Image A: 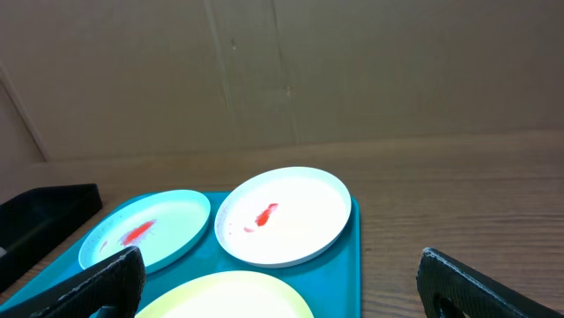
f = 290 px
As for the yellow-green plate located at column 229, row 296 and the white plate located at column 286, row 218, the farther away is the white plate.
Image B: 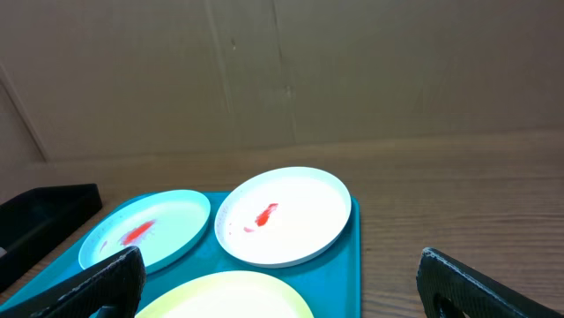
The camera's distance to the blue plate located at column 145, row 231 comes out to 17.4 inches.
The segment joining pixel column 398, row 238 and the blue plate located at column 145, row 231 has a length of 14.4 inches.
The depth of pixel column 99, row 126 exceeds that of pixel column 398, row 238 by 18.2 inches.
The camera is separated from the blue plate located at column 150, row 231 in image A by 17.4 inches.
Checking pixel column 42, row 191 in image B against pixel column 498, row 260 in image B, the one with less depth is pixel column 498, row 260 in image B.
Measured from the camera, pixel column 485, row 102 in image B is 20.8 inches away.
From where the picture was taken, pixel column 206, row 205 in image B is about 17.8 inches away.
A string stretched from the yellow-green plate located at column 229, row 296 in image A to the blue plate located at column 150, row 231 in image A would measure 8.2 inches.
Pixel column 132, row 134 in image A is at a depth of 30.9 inches.
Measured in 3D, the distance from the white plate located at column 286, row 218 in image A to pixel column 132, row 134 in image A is 23.1 inches.
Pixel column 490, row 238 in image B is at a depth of 12.5 inches.
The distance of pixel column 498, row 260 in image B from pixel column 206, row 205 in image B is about 14.9 inches.
